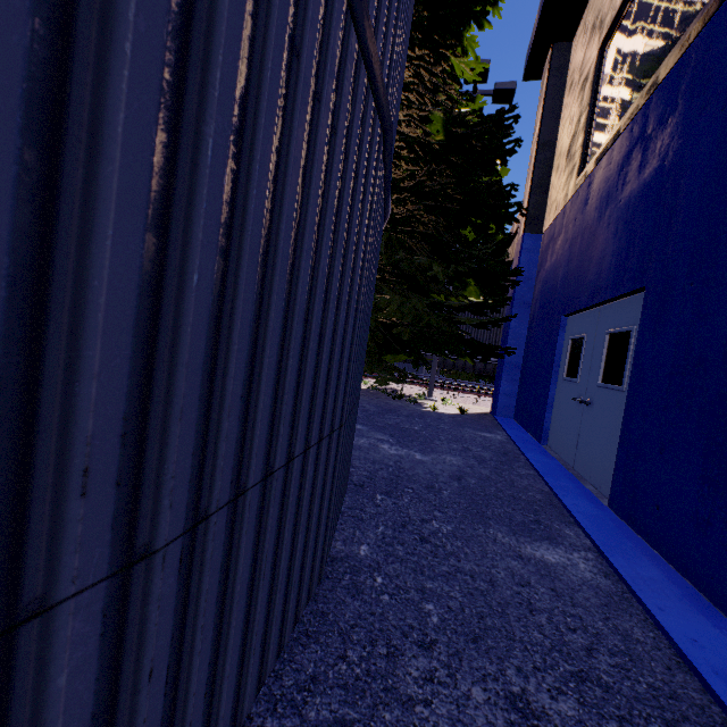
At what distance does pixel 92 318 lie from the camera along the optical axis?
595mm

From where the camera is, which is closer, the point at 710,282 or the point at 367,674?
the point at 367,674

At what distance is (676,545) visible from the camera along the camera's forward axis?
2.91 m

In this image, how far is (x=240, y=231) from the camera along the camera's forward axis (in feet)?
2.97

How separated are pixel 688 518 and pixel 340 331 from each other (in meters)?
3.13

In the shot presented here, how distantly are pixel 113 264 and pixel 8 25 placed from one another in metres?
0.30

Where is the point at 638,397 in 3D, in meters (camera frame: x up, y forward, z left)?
(-0.35, 3.79, -2.87)

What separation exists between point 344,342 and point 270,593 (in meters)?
1.20

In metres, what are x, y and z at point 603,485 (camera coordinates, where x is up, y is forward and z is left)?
(-1.51, 4.50, -2.97)

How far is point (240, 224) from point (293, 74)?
1.71 feet

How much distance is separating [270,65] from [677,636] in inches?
132

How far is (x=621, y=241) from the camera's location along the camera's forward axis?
476cm

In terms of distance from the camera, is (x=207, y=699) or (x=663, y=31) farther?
(x=663, y=31)

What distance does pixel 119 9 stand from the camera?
0.57 m

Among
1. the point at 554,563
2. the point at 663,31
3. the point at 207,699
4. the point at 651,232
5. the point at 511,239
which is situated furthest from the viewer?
the point at 511,239

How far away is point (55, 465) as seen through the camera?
1.89 ft

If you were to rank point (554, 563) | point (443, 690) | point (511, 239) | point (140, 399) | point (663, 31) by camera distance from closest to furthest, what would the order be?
1. point (140, 399)
2. point (443, 690)
3. point (554, 563)
4. point (663, 31)
5. point (511, 239)

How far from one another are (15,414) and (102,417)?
0.41 feet

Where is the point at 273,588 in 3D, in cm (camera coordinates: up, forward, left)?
(-92, 148, 37)

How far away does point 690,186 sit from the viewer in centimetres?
345

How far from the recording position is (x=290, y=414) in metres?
1.39

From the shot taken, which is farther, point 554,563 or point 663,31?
point 663,31

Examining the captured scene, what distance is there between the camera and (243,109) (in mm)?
850
